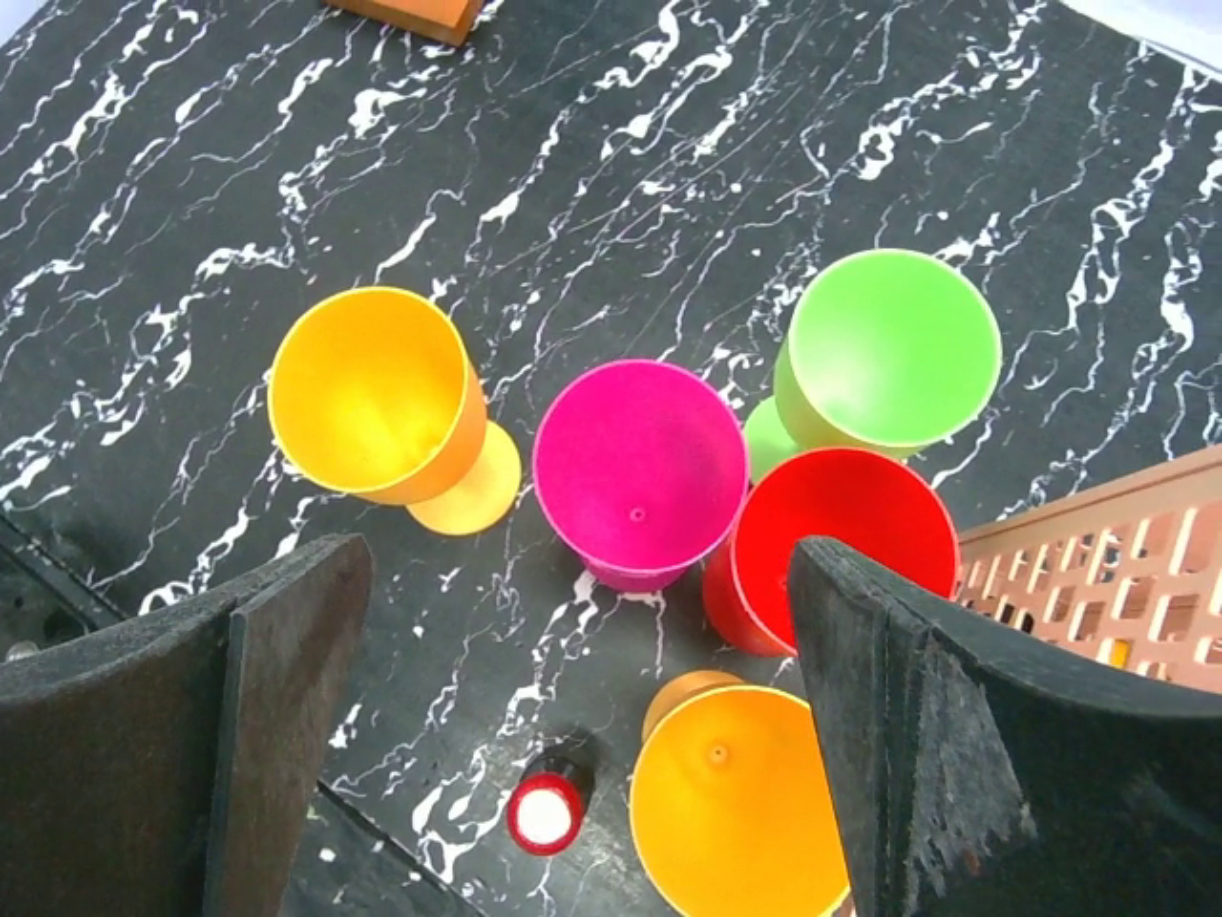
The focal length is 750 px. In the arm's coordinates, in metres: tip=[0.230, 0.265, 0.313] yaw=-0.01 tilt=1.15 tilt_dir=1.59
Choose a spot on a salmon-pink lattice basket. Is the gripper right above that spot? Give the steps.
Salmon-pink lattice basket: pixel (1131, 568)
Spot straight below the gripper: (623, 629)
Gap right in the image ≈ 0.166 m
Gap up in the image ≈ 0.006 m
Image right, in the arm's axes = (cos(yaw), sin(yaw)) = (cos(-0.01), sin(-0.01)) = (1.000, -0.010)
Image up, in the arm's axes = (-sin(yaw), cos(yaw)) = (0.010, 1.000)
Move = gap right · image right + gap up · image up = 0.166 · (1.000, -0.010) + 0.006 · (0.010, 1.000) = (0.166, 0.004) m
Goal = tip + move = (0.230, 0.265) + (0.166, 0.004) = (0.396, 0.269) m
Distance to move = √(0.166² + 0.004²) = 0.166 m
Lined up (within 0.02 m)? 0.166 ≥ 0.02, so no
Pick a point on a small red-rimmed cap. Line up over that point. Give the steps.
Small red-rimmed cap: pixel (545, 812)
Spot straight below the gripper: (623, 629)
Gap right in the image ≈ -0.034 m
Gap up in the image ≈ -0.085 m
Image right, in the arm's axes = (cos(yaw), sin(yaw)) = (cos(-0.01), sin(-0.01)) = (1.000, -0.010)
Image up, in the arm's axes = (-sin(yaw), cos(yaw)) = (0.010, 1.000)
Move = gap right · image right + gap up · image up = -0.034 · (1.000, -0.010) + (-0.085) · (0.010, 1.000) = (-0.035, -0.085) m
Goal = tip + move = (0.230, 0.265) + (-0.035, -0.085) = (0.195, 0.180) m
Distance to move = √((-0.035)² + (-0.085)²) = 0.092 m
Lined up before moving (within 0.02 m)? 0.092 ≥ 0.02, so no
